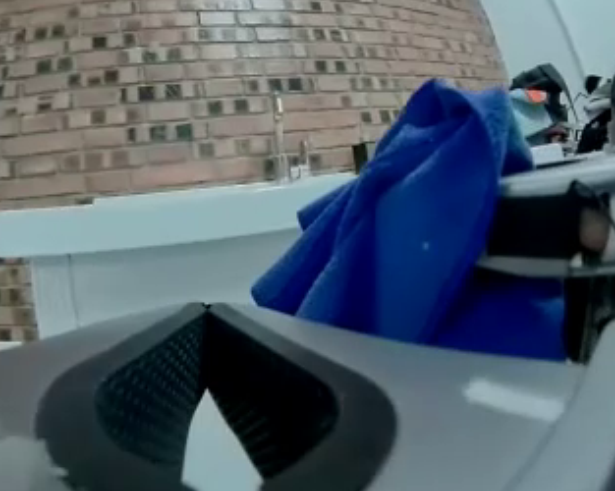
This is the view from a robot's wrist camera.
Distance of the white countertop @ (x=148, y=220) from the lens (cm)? 24.8
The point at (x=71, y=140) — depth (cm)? 55.1
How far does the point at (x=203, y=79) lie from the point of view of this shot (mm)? 680
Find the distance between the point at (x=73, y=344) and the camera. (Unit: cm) 6.4
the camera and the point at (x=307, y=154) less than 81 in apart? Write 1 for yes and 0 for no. 1
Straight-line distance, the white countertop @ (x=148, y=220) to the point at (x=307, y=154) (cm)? 65.9
